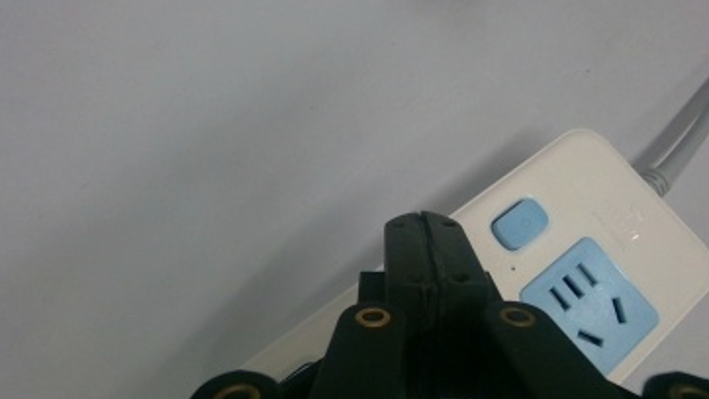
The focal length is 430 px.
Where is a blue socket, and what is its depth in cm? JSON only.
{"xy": [588, 298], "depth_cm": 13.0}
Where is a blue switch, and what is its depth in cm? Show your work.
Pixel: (519, 225)
Endpoints: (505, 210), (533, 238)
Apparent size = √((533 - 505)² + (238 - 210)²) = 40 px
Actual size ≈ 1.2 cm
Depth = focal length · actual size / apparent size = 430 · 1.2 / 40 = 12.9 cm
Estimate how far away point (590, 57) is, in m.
0.200
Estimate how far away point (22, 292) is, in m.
0.139
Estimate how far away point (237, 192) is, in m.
0.158
